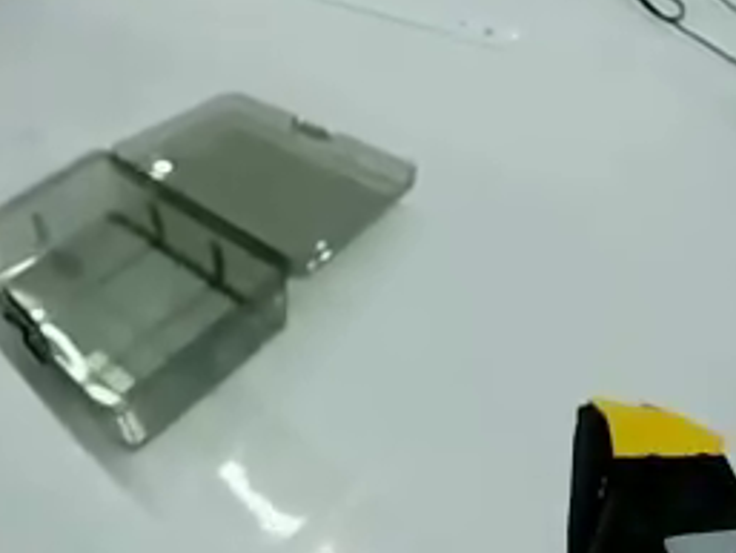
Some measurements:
Looking at the spot at pixel (304,204) and the spot at pixel (213,53), the camera sits closer to the spot at pixel (304,204).
The depth at the spot at pixel (559,350) is 32 cm.
The real-world distance between the spot at pixel (213,53) and the spot at pixel (614,336) is approximately 43 cm.
Judging by eye, the spot at pixel (708,138) is 46 cm from the camera.
From the lens, the spot at pixel (614,336) is about 32 cm away.
The distance from the camera to the spot at pixel (665,75) is 53 cm.
